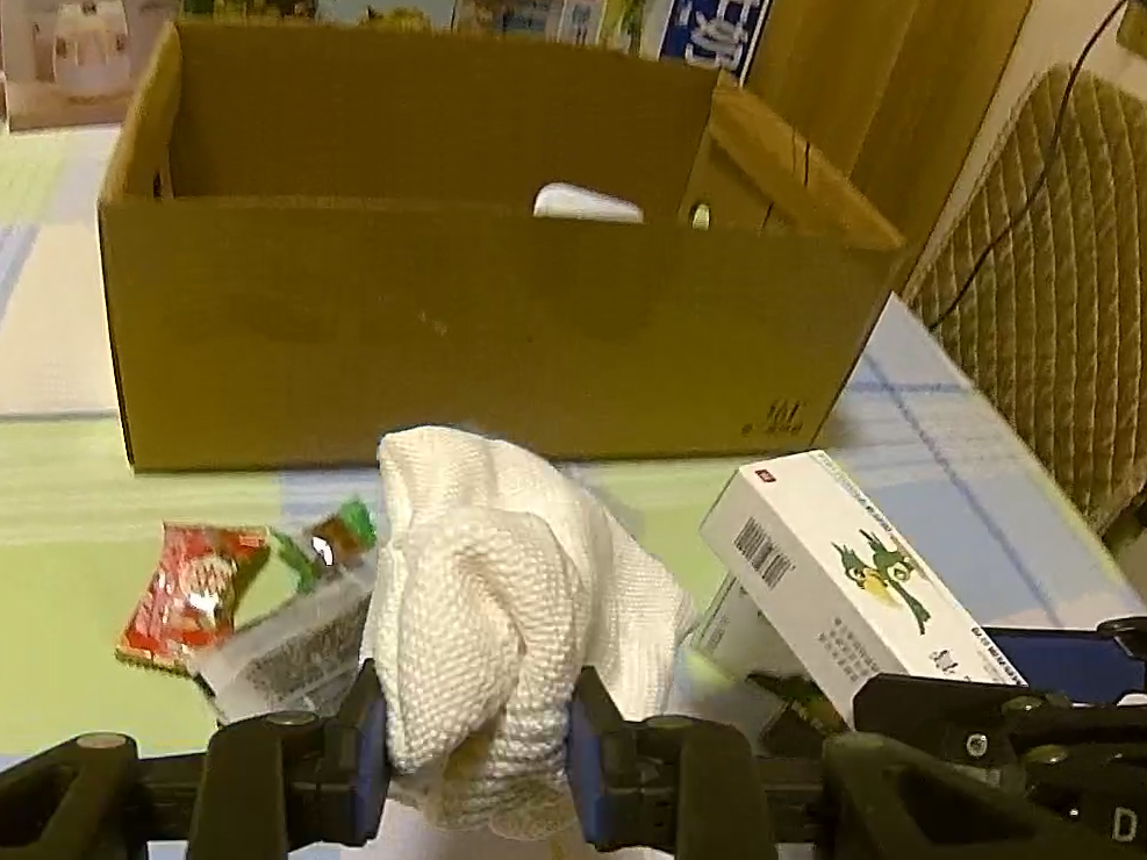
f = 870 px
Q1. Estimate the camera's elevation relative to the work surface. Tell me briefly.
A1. The lens's height over the work surface is 27 cm.

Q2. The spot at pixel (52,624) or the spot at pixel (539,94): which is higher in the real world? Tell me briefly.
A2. The one that's higher is the spot at pixel (539,94).

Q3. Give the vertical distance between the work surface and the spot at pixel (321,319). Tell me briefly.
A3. Relative to the work surface, the height of the spot at pixel (321,319) is 8 cm.

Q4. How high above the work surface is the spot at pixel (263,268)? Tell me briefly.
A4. Relative to the work surface, the height of the spot at pixel (263,268) is 10 cm.

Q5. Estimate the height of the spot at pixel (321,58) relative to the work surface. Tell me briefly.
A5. The spot at pixel (321,58) is 11 cm above the work surface.

